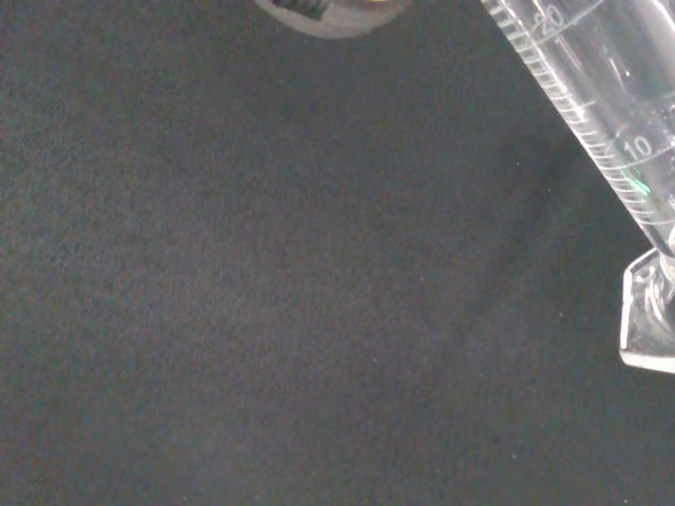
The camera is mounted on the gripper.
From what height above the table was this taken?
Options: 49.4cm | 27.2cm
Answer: 27.2cm
